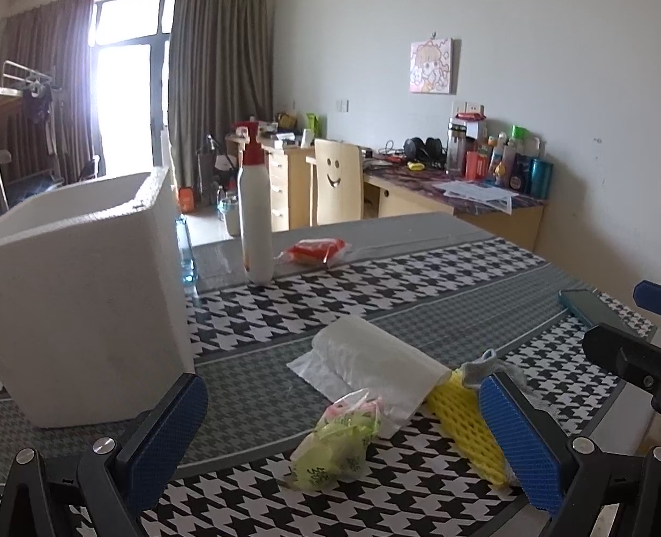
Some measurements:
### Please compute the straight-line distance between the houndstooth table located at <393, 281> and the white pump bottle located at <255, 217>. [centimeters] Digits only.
19.3

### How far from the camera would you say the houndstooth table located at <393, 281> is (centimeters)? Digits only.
42.4

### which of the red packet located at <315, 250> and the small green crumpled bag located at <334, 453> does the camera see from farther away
red packet

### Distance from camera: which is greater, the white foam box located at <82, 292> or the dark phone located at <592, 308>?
dark phone

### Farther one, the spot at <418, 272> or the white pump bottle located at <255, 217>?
spot at <418, 272>

